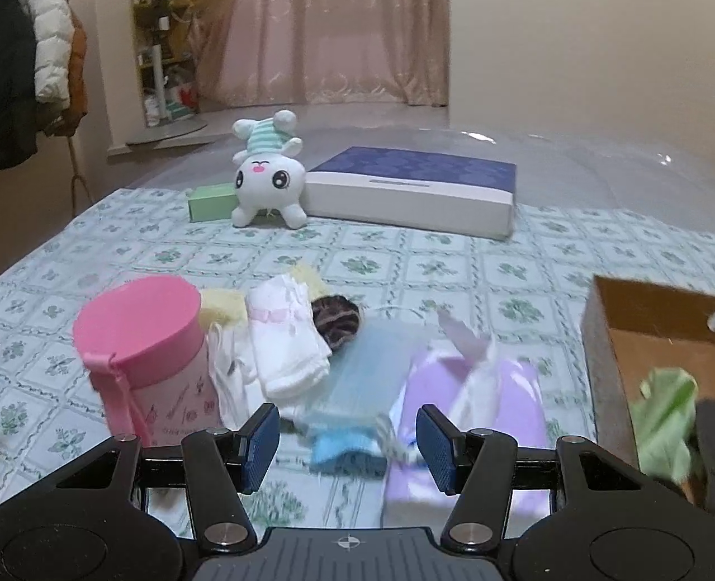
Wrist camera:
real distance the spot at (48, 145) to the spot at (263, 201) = 53.3 in.
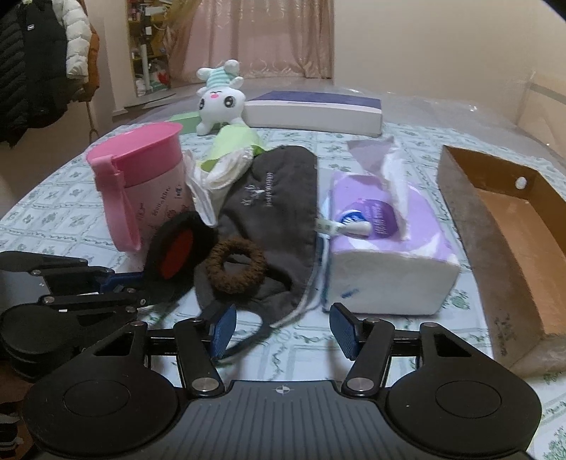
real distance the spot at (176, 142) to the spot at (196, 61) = 90.8 in.
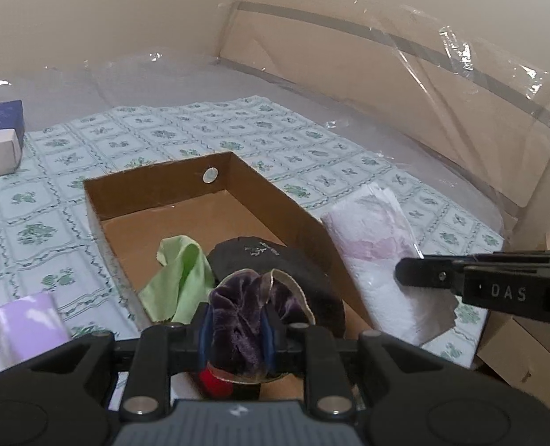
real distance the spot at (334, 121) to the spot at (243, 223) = 27.3 in.
